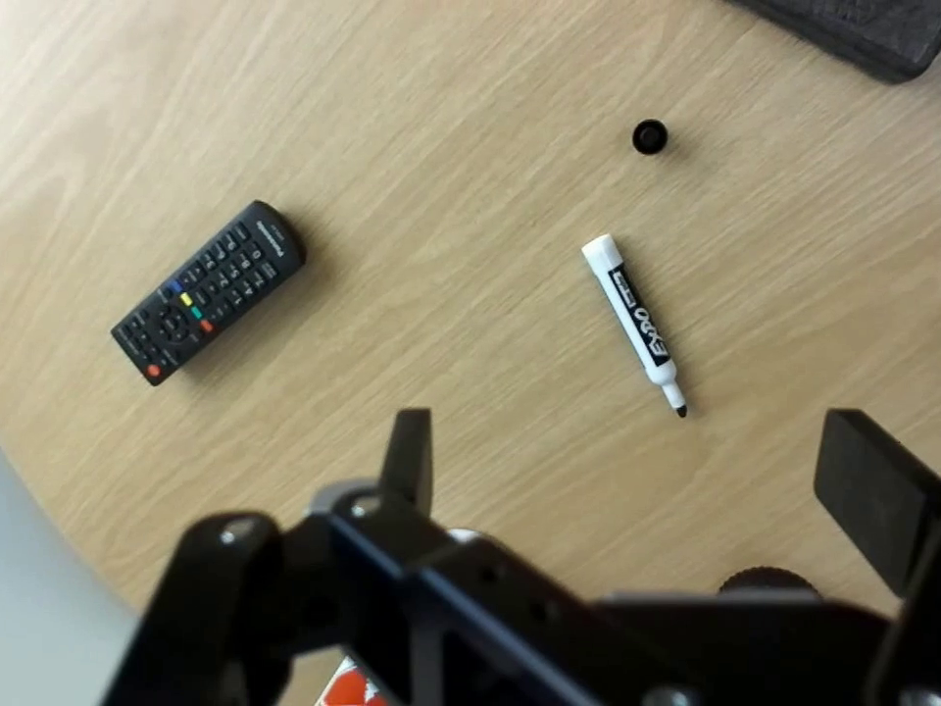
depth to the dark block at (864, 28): 34.0cm
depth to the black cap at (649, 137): 37.7cm
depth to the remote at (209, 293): 47.1cm
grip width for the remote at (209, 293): 5.0cm
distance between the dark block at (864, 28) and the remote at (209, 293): 40.0cm
